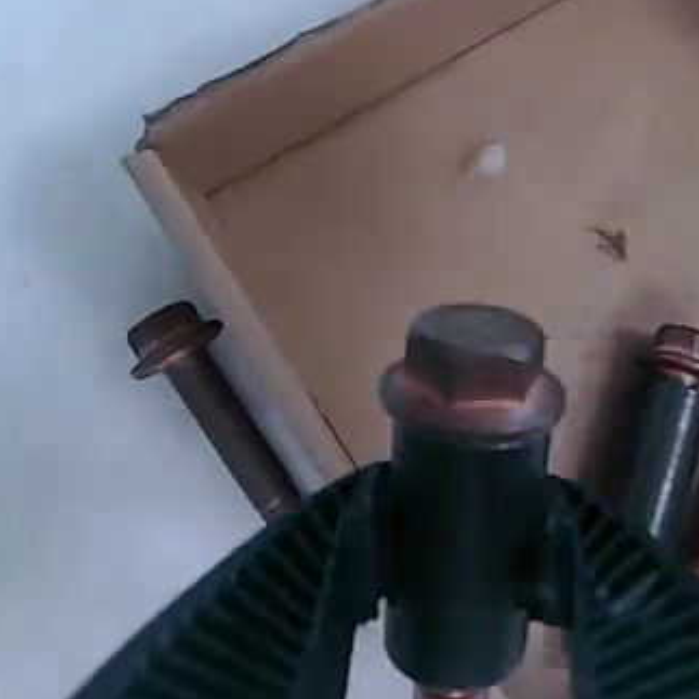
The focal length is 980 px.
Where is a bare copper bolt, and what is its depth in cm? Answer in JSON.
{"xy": [215, 416], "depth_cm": 21.6}
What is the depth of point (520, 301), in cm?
23.9
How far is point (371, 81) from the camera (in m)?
0.23
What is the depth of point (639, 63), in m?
0.25
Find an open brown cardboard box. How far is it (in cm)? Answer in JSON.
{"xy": [431, 24], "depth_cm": 21.9}
